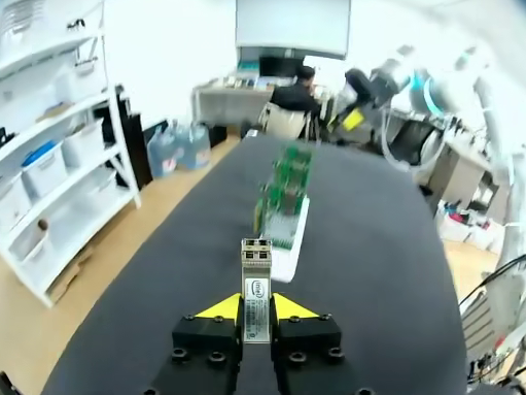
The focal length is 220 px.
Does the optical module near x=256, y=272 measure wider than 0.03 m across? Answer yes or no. no
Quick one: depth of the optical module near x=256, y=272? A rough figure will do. 4 in
